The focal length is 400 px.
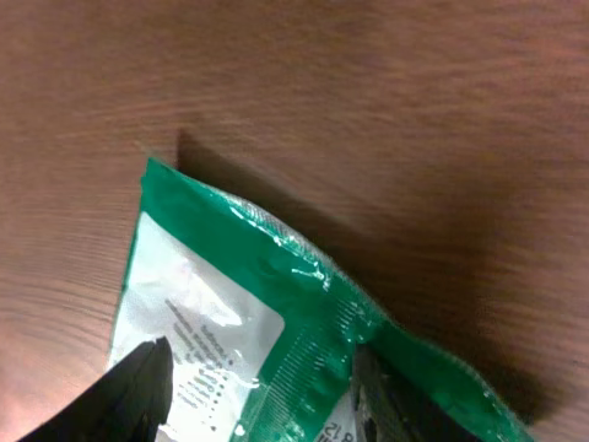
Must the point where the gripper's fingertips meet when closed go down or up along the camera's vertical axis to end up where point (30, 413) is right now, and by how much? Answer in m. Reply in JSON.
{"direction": "down", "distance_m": 0.084}

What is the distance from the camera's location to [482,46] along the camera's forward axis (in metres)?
0.082

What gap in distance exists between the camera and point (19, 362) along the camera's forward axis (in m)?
0.227

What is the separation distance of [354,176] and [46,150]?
0.150 m

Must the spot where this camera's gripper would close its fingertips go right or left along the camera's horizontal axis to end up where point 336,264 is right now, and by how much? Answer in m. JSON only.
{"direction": "right", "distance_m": 0.020}

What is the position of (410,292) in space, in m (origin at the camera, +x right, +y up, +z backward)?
(0.027, -0.017, -0.097)

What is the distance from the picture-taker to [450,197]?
0.089 m

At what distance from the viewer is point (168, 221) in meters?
0.117

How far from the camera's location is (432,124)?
89 mm

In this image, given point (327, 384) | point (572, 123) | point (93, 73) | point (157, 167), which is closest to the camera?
point (572, 123)

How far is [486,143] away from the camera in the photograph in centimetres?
8.4

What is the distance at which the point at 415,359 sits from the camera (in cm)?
9.1

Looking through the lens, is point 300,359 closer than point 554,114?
No

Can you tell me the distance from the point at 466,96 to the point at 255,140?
0.177ft

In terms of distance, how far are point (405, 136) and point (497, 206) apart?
0.078 ft

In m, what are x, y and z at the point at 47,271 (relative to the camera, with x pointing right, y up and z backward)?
(-0.125, -0.026, -0.189)

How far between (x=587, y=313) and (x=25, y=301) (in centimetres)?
24.4

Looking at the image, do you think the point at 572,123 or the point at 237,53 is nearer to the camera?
the point at 572,123

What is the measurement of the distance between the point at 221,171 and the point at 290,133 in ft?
0.087

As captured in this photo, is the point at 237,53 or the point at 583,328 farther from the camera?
the point at 237,53

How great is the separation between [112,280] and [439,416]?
0.452 ft

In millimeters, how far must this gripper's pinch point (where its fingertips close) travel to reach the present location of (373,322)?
30

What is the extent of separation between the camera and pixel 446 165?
3.49 inches

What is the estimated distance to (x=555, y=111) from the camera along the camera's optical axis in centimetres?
7.8

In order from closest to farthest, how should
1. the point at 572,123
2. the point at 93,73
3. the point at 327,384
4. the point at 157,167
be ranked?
the point at 572,123 → the point at 327,384 → the point at 157,167 → the point at 93,73

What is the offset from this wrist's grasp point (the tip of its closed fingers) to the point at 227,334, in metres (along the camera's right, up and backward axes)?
(-0.009, 0.002, -0.017)

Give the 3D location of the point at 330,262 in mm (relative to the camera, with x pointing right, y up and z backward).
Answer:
(9, -10, -99)
